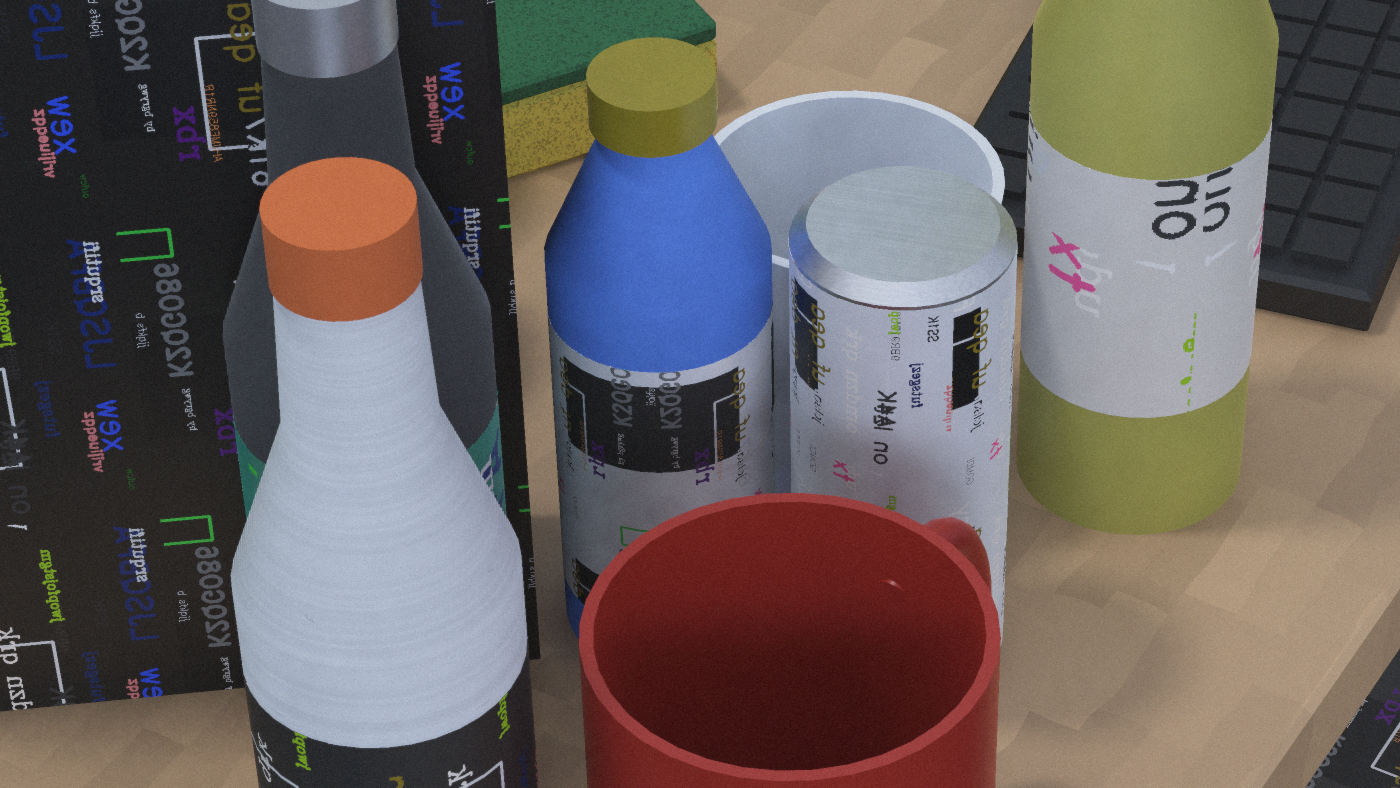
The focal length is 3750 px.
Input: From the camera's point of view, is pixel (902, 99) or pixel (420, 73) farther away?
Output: I think pixel (902, 99).
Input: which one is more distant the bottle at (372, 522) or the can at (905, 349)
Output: That would be the can.
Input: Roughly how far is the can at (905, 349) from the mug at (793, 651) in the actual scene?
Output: approx 7.4 cm
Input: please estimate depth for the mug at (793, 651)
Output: Estimated at 85.4 cm.
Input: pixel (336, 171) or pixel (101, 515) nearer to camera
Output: Going with pixel (336, 171).
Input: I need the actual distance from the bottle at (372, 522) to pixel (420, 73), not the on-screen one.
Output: Around 13.5 cm, point to point.
